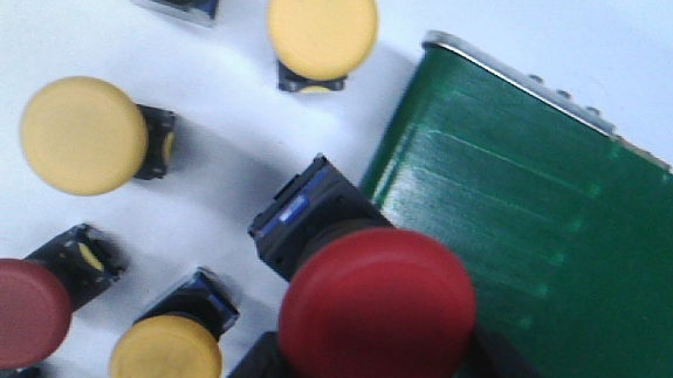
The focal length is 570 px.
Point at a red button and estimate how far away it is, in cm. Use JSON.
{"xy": [378, 317], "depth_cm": 10.7}
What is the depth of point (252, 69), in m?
0.263
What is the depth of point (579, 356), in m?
0.241
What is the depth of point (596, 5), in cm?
28.6
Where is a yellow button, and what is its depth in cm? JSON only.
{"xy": [84, 132], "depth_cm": 18.6}
